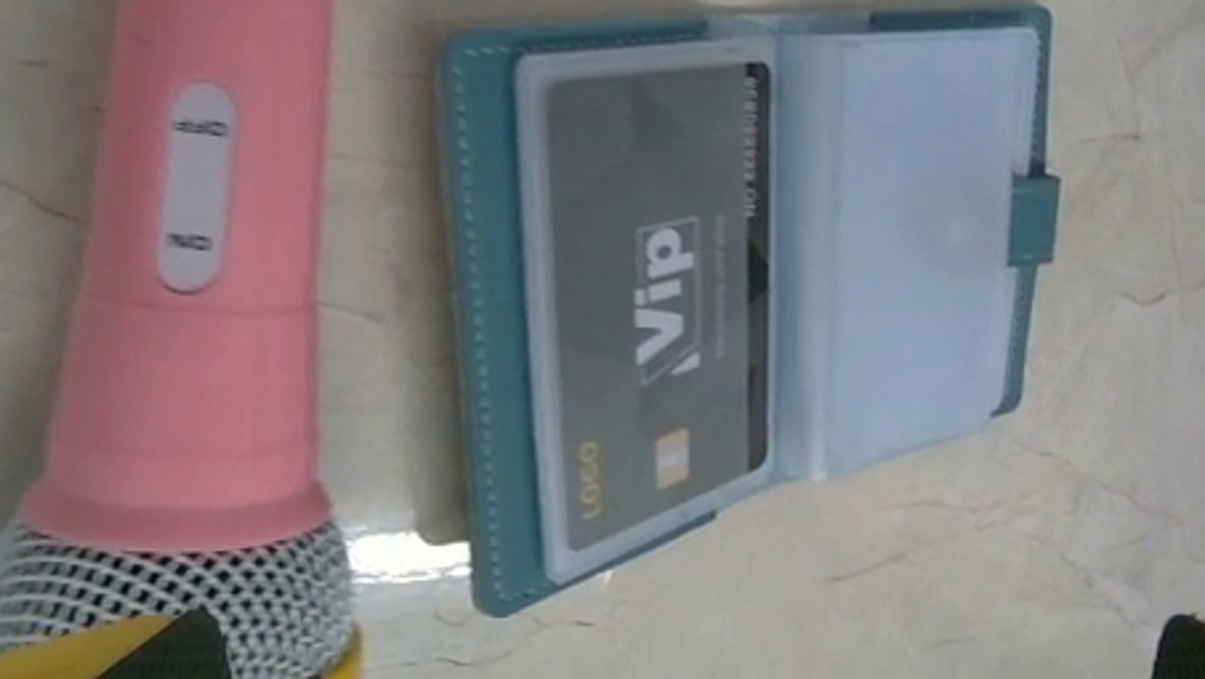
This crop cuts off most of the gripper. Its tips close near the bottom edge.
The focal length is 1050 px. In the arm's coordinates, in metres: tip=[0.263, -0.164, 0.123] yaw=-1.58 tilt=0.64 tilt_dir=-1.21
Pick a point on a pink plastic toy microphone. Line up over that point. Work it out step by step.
Pink plastic toy microphone: at (179, 499)
Spot straight below the gripper: (331, 368)
Gap right in the image ≈ -0.030 m
Gap up in the image ≈ 0.000 m
Image right, in the arm's axes = (cos(yaw), sin(yaw)) = (cos(-1.58), sin(-1.58)) = (-0.009, -1.000)
Image up, in the arm's axes = (-sin(yaw), cos(yaw)) = (1.000, -0.009)
Move = gap right × image right + gap up × image up = -0.030 × (-0.009, -1.000) + 0.000 × (1.000, -0.009) = (0.000, 0.030) m
Target = tip + move = (0.263, -0.164) + (0.000, 0.030) = (0.263, -0.134) m
Length of the move = √(0.000² + 0.030²) = 0.030 m
Lined up before the move (within 0.02 m)? 0.030 ≥ 0.02, so no
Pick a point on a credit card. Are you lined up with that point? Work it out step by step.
Credit card: at (647, 262)
Spot straight below the gripper: (331, 368)
Gap right in the image ≈ 0.054 m
Gap up in the image ≈ 0.014 m
Image right, in the arm's axes = (cos(yaw), sin(yaw)) = (cos(-1.58), sin(-1.58)) = (-0.009, -1.000)
Image up, in the arm's axes = (-sin(yaw), cos(yaw)) = (1.000, -0.009)
Move = gap right × image right + gap up × image up = 0.054 × (-0.009, -1.000) + 0.014 × (1.000, -0.009) = (0.014, -0.054) m
Target = tip + move = (0.263, -0.164) + (0.014, -0.054) = (0.277, -0.218) m
Length of the move = √(0.014² + (-0.054)²) = 0.056 m
Lined up (within 0.02 m)? 0.056 ≥ 0.02, so no
